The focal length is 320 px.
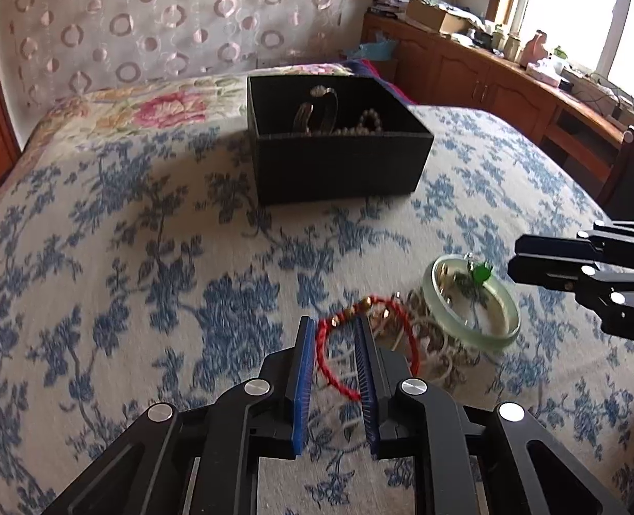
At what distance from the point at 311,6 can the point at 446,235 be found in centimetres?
205.7

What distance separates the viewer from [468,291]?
19.0cm

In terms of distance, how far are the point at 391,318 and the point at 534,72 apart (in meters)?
1.46

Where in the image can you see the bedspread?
[129, 283]

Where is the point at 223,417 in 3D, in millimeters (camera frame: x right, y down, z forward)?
(-22, 38, 66)

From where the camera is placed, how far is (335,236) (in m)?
0.21

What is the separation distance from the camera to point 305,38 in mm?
1709

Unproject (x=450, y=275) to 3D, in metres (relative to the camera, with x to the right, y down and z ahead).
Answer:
(0.088, 0.012, 0.198)

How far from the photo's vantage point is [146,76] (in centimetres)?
150.6

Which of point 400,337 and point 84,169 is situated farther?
point 84,169

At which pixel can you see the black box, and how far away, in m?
[336, 154], 0.200 m

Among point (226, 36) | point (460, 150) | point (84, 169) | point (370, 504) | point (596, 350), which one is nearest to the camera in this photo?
point (370, 504)

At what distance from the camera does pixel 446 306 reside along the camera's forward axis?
0.15 metres

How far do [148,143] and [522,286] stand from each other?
1.158ft

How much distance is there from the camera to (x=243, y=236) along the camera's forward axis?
0.20 m

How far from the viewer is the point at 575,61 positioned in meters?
1.00

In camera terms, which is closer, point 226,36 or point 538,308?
point 538,308

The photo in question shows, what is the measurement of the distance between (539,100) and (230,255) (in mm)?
1378

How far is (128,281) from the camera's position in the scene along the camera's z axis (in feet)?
0.57
